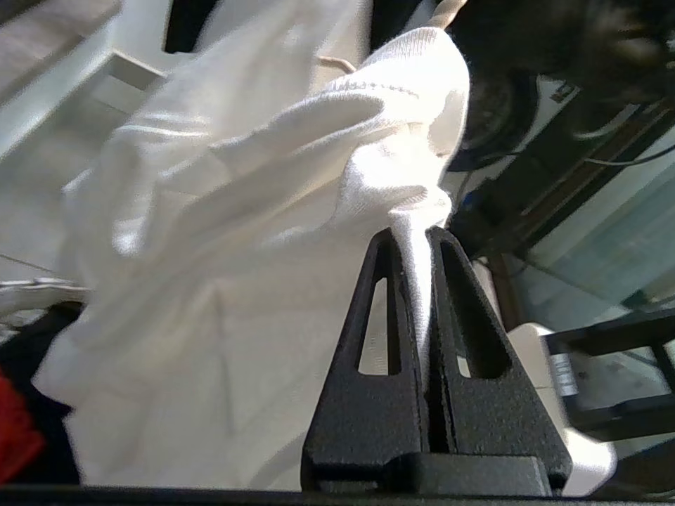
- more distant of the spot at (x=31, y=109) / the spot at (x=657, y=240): The spot at (x=657, y=240)
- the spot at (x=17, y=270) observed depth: 3 feet
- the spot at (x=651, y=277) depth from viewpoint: 5 feet
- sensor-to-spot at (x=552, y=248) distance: 5 feet
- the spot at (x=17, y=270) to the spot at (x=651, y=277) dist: 6 feet
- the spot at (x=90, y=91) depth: 4 feet
